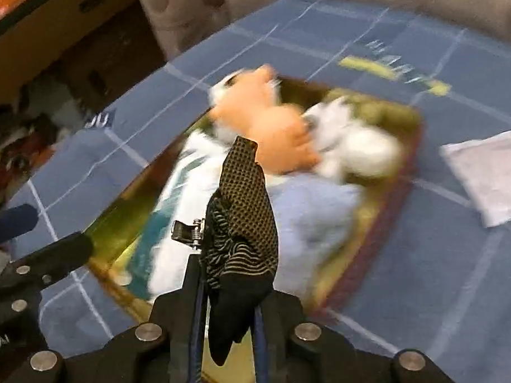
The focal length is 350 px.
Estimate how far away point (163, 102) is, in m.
0.432
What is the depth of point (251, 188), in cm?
12.1
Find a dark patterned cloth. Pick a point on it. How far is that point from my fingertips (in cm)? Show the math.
Where the fingertips would meet: pixel (229, 273), depth ≈ 12.9 cm
Dark patterned cloth: pixel (239, 228), depth ≈ 10.9 cm
Forward = object depth - fingertip depth = 10.9 - 12.9 = -2.0 cm
Right of the fingertips ≈ 0.3 cm
Down from the fingertips ≈ -2.1 cm
Straight-line distance = √(forward² + right² + down²) = √((-2.0)² + 0.3² + (-2.1)²) = 2.9 cm
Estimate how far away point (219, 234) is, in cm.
11.3
